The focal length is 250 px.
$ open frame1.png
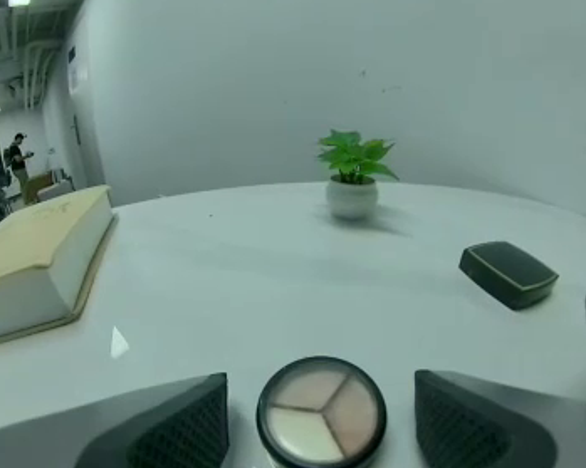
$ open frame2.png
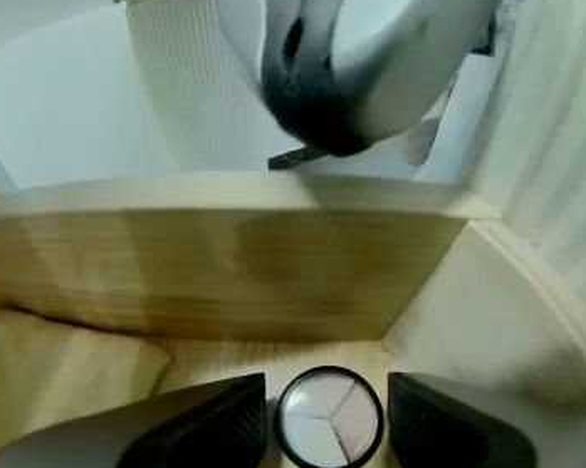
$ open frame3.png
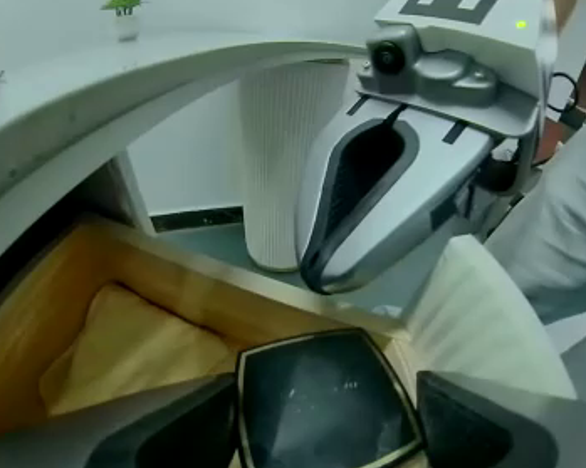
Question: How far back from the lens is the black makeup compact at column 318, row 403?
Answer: Approximately 8.6cm.

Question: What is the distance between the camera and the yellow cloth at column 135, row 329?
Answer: Approximately 22.3cm.

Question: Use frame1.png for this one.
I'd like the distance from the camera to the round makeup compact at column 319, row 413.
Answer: Approximately 7.6cm.

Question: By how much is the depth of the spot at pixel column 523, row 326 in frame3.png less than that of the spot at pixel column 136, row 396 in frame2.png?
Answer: 3.7cm.

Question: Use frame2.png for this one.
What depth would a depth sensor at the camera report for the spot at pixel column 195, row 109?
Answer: Approximately 52.6cm.

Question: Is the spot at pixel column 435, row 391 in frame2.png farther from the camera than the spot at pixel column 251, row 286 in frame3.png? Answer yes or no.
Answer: No.

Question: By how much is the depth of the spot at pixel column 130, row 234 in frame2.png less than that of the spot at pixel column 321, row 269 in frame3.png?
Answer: 4.3cm.

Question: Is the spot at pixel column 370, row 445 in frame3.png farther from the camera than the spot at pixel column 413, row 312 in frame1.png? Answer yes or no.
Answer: No.

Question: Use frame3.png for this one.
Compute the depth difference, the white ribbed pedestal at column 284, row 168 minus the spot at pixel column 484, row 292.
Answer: Approximately 60.0cm.

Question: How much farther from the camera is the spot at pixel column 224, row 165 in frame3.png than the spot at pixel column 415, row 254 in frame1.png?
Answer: 81.7cm.

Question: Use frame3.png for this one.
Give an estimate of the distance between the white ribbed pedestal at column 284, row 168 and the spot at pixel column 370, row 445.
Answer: Approximately 67.3cm.

